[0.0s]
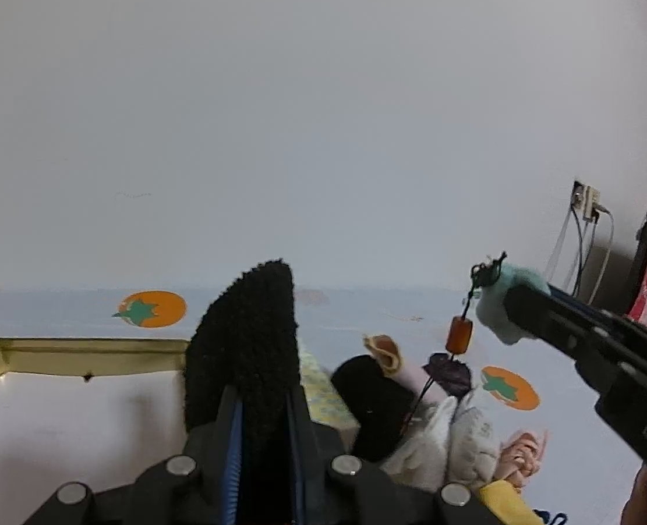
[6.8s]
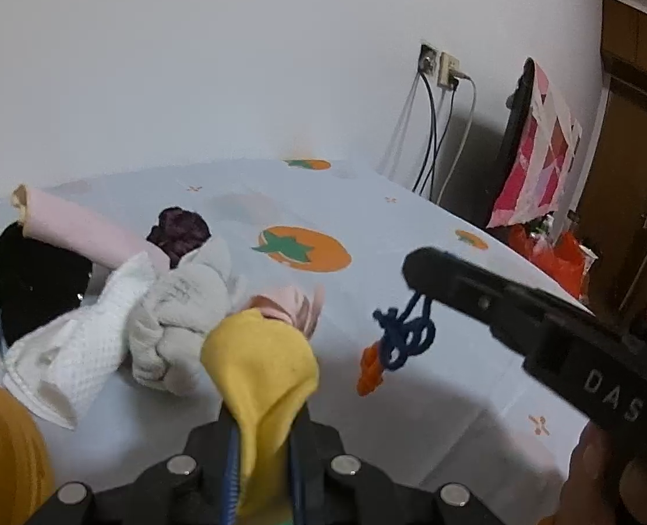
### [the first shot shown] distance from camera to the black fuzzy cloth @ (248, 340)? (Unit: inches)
4.5 in

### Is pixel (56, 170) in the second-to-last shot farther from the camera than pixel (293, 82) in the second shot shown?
no

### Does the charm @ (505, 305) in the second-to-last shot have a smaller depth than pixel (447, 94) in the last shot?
yes

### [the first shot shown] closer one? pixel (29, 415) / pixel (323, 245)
pixel (29, 415)

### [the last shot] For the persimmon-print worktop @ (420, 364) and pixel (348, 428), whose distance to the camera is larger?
the persimmon-print worktop @ (420, 364)

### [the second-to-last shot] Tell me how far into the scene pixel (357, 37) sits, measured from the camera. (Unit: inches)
16.3 in

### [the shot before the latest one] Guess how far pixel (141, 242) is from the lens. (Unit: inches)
16.1 in

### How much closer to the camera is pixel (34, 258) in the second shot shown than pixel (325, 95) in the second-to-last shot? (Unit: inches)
11.2 in

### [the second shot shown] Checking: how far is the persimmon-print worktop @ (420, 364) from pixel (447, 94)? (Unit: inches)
32.1 in

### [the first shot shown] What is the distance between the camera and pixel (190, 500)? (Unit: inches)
2.4 in

